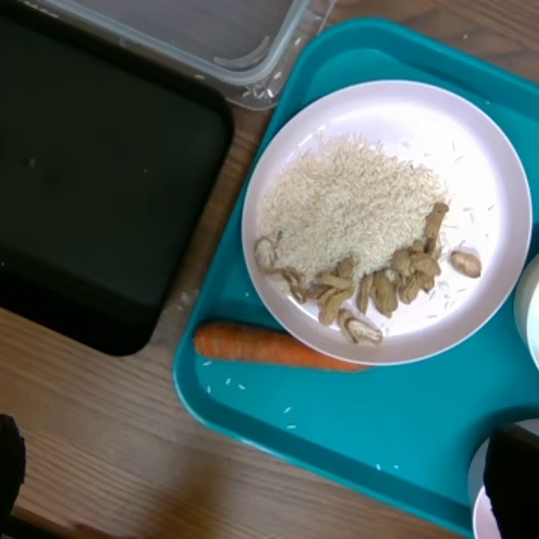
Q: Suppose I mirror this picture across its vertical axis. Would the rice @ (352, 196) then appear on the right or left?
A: Left.
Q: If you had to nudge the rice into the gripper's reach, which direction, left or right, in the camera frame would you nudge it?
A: Left.
